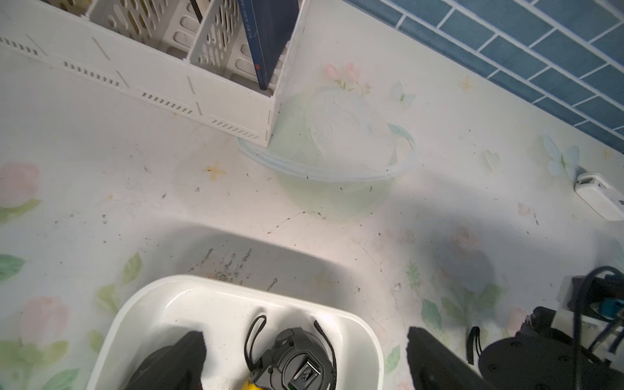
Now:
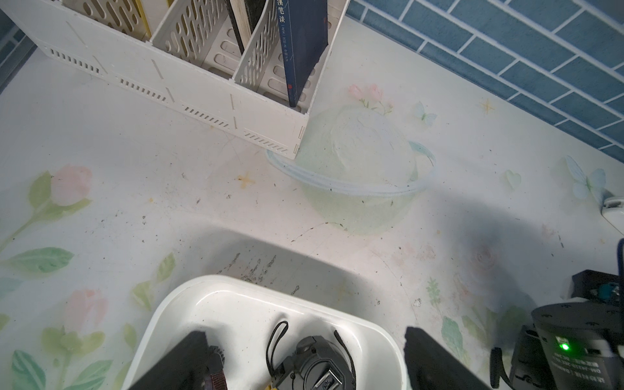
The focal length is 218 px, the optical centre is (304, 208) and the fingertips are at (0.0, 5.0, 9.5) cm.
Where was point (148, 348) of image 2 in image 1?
[111, 353]
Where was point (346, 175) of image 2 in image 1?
[323, 161]
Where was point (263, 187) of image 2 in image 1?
[235, 177]
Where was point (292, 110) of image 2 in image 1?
[257, 93]
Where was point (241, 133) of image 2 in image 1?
[207, 119]
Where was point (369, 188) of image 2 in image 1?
[347, 174]
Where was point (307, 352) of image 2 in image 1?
[285, 345]
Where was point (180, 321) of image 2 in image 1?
[150, 323]
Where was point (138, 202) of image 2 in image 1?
[96, 200]
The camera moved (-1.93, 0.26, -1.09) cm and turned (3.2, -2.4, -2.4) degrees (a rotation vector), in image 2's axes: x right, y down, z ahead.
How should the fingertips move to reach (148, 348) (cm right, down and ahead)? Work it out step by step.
In image 1: (111, 353)
Lens distortion: small
With the camera's turn undone = (111, 353) rotated by (-3.2, 2.4, 2.4) degrees = (114, 357)
Shift in x = 114 - 148 = -34 px
Pixels from centre = 114 - 304 = -190 px
Depth = (focal length * move right - pixels from centre * move ahead) / shift = (218 * (-1.93) - (-190) * (-1.09)) / (-34) = (-420.74 - 207.1) / (-34) = -627.84 / (-34) = 18.5 cm
Right of the camera: about -13.3 cm
Down from the camera: about 11.1 cm
Offset = (right, down, depth) - fingertips = (-13.3, 11.1, 18.5) - (0.0, 5.0, 9.5) = (-13.3, 6.1, 9.0) cm
Between the fingers? no
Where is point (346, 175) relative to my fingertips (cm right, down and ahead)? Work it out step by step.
In image 1: (323, 161)
Lens distortion: small
With the camera's turn undone = (323, 161) rotated by (-3.2, 2.4, 2.4) degrees = (334, 174)
Shift in x = 334 - 346 = -12 px
Pixels from centre = 334 - 304 = 30 px
Depth = (focal length * move right - pixels from centre * move ahead) / shift = (218 * (-1.93) - 30 * (-1.09)) / (-12) = (-420.74 - (-32.7)) / (-12) = -388.04 / (-12) = 32.3 cm
Right of the camera: about 6.1 cm
Down from the camera: about -4.6 cm
Offset = (right, down, depth) - fingertips = (6.1, -4.6, 32.3) - (0.0, 5.0, 9.5) = (6.1, -9.6, 22.8) cm
Between the fingers? no
